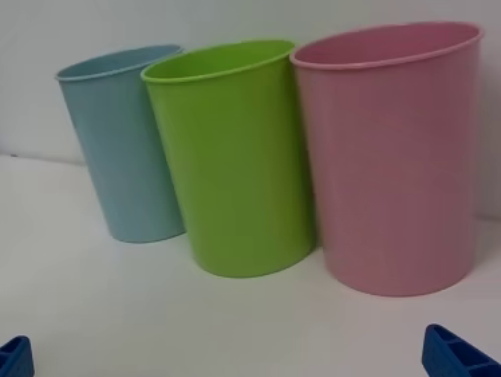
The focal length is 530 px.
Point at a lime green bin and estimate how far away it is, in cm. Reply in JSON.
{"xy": [233, 141], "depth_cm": 49.4}
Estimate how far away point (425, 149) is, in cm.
42.4
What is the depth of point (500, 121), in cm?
53.0
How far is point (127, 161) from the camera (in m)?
0.63
